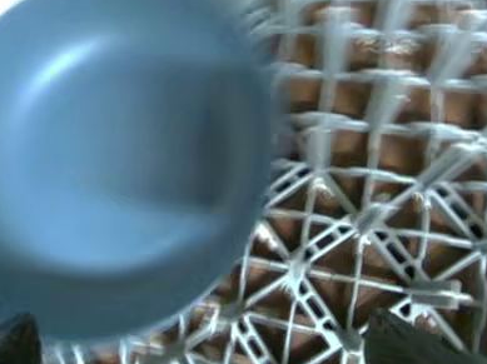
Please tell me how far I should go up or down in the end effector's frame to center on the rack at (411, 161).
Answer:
down: 1.0 inches
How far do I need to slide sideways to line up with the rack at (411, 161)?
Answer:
right: 5.7 inches
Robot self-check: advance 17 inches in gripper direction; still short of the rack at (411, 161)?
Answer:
no
